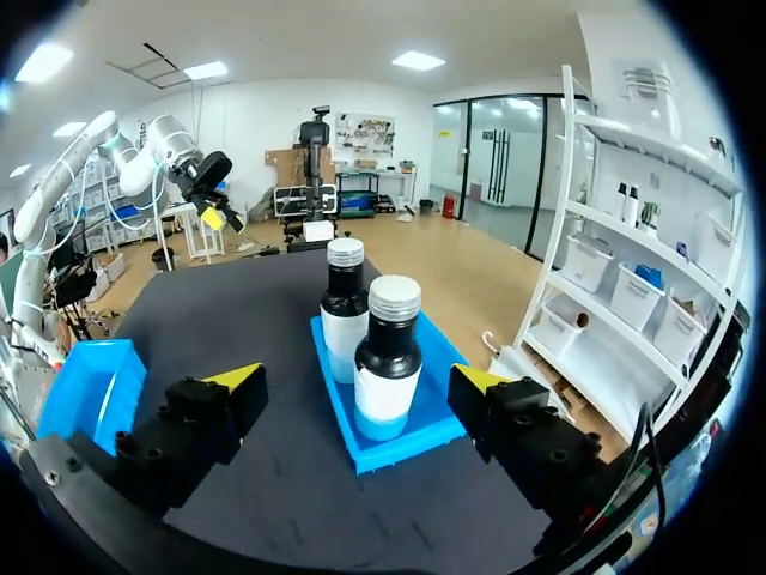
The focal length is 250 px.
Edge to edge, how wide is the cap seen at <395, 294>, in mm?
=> Around 38 millimeters.
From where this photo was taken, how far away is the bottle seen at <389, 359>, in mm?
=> Around 203 millimeters.
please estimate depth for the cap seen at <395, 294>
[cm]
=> Around 18.6 centimeters.
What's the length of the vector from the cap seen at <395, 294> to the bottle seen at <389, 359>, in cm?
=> Around 5.9 centimeters.
